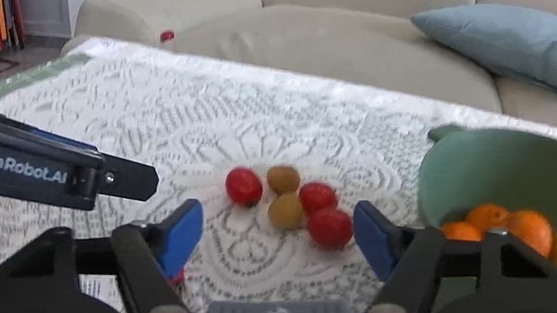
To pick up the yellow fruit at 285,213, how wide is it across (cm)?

about 2.6 centimetres

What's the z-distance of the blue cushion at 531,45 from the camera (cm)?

about 58.2 centimetres

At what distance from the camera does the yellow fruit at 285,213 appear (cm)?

about 26.9 centimetres

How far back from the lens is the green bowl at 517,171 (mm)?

about 255 millimetres

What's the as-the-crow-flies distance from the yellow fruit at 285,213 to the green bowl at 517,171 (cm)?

about 19.0 centimetres

